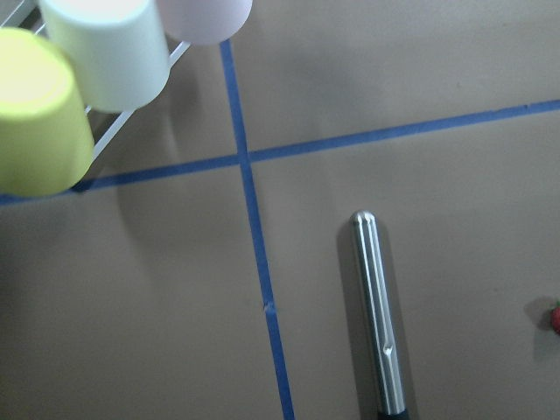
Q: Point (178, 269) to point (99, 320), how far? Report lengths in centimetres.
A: 8.2 cm
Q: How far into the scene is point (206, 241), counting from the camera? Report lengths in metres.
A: 0.368 m
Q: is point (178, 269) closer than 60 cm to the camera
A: Yes
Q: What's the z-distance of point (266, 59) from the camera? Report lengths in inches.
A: 14.8 in
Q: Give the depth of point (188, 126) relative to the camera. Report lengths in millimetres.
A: 370 mm
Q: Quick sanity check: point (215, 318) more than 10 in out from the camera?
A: Yes
